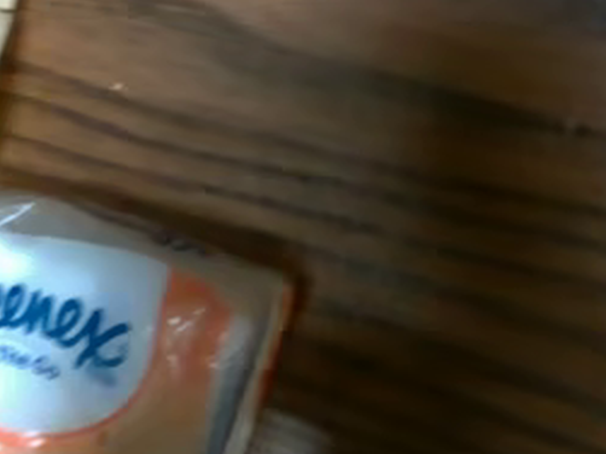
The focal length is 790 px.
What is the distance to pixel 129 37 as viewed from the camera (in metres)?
0.110

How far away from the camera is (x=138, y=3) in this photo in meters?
0.109

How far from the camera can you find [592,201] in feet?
0.328

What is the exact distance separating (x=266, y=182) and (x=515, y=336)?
0.037m

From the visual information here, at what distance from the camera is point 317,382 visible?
0.110 m

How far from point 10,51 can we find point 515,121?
0.070 m

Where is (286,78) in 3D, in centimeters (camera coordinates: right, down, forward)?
(-0.3, -1.9, 10.6)

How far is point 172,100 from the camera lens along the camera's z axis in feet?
0.359

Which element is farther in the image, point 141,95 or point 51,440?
point 141,95

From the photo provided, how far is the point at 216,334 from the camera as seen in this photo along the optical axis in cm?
8.8

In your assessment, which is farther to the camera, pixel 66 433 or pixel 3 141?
pixel 3 141

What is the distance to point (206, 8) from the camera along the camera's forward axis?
0.107m

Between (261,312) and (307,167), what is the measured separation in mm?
23

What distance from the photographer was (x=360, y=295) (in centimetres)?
10.7

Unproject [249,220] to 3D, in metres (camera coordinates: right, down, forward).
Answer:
(-0.008, -0.001, 0.109)

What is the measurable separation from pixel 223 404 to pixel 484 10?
55 millimetres

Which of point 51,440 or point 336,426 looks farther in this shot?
point 336,426

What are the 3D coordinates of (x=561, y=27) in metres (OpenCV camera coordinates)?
(0.028, -0.022, 0.099)

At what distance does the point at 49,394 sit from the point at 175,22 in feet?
0.174

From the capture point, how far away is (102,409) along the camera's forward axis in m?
0.088

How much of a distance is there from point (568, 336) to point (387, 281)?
0.022m
